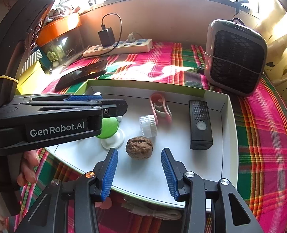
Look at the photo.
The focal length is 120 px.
(1) How far off is the wrinkled brown walnut at (139,147) from whoever took this picture? Answer in centimetres. Round it. Write numbers in words.
Solution: Twelve centimetres
(2) does the spot at pixel (58,170) sit closer to the lens than the spot at pixel (75,184) does
Reply YES or NO.
Solution: NO
(3) Where along the depth axis is the spot at pixel (180,214), counting from the camera? Answer in centimetres. Round it. Write numbers in words.
Solution: Nine centimetres
(4) If you stretched a string from the spot at pixel (180,214) straight to the wrinkled brown walnut at (139,147), how long would it be? Answer in centimetres. Round it. Write numbers in words.
Solution: Eight centimetres
(5) If I drew a straight line from the spot at pixel (227,110) to the spot at pixel (58,170), how long would it be? Answer in centimetres. Round it. Write numbers in words.
Solution: Twenty-six centimetres
